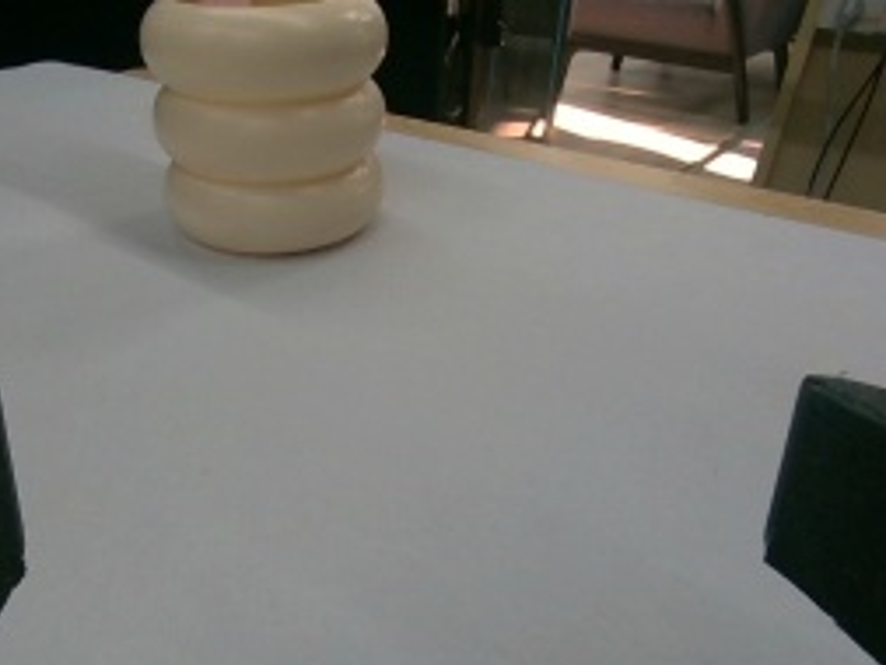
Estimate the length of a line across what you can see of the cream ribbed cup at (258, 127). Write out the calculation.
Real size ~ 9.5 cm
Edge pixels: (155, 127), (379, 127)
Size in the image = 379 - 155 = 224 px
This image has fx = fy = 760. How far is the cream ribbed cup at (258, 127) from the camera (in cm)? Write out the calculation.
Distance from the camera = focal length * real size / size in the image = 760 * 9.5 / 224 = 32.2 cm
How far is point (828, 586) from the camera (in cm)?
7.5
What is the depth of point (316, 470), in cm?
22.0
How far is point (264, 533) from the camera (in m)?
0.20
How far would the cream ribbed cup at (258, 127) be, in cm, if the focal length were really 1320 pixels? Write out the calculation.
Distance from the camera = focal length * real size / size in the image = 1320 * 9.5 / 224 = 56.0 cm
